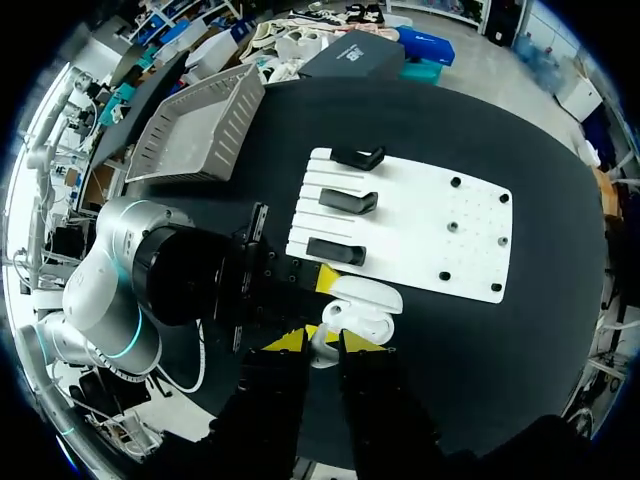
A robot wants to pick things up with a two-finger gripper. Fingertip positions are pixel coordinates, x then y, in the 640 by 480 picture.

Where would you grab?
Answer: [[346, 222], [352, 189]]

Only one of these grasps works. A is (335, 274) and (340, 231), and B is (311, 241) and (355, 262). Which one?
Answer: A

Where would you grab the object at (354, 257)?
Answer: [[334, 270], [341, 235]]

